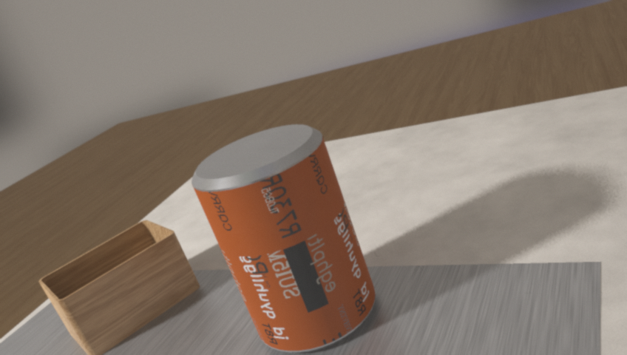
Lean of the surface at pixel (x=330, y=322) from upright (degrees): 0
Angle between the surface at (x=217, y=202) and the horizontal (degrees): 90
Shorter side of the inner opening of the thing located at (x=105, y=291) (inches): 2.2
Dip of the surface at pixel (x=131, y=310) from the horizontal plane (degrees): 90
